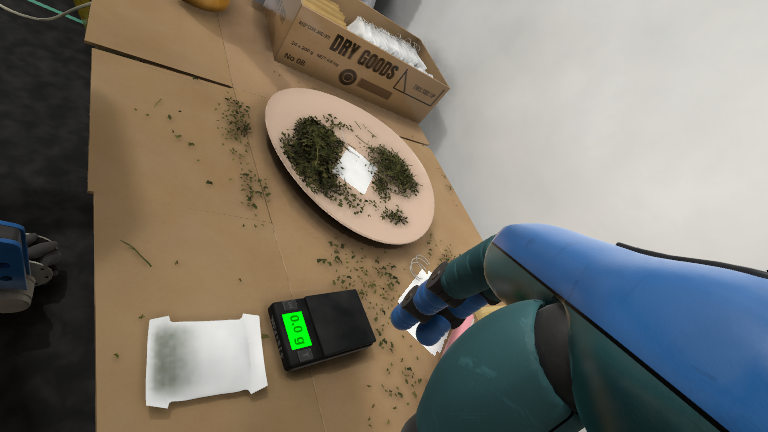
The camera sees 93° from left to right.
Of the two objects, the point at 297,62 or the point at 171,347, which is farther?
the point at 297,62

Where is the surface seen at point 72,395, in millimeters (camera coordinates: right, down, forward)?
(-561, 323, 663)

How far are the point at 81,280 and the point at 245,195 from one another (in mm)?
648

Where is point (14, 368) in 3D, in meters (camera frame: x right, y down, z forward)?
(-0.642, 0.265, 0.639)

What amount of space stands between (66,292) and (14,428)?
0.246 meters

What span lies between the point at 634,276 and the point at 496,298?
107mm

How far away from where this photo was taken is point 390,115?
72.6 cm

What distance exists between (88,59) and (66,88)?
165 millimetres

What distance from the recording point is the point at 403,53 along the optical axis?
0.761m

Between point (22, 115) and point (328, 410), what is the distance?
111.8cm

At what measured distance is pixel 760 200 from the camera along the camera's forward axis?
439 millimetres

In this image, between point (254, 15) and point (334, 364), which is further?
point (254, 15)

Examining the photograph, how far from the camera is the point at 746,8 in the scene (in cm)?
46.0

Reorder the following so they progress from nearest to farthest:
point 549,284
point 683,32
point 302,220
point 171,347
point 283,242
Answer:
point 549,284 → point 171,347 → point 283,242 → point 302,220 → point 683,32

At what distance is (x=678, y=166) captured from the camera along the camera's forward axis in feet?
1.635

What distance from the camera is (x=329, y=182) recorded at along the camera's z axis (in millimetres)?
468

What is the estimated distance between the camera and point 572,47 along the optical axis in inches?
24.13

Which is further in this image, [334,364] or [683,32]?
[683,32]

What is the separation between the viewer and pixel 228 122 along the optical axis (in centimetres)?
43.6

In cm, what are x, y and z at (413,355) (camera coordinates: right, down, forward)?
(3.1, 14.8, 39.1)

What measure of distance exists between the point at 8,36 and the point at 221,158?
3.753 ft

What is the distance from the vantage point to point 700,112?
485mm

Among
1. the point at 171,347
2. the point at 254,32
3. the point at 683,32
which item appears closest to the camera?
the point at 171,347
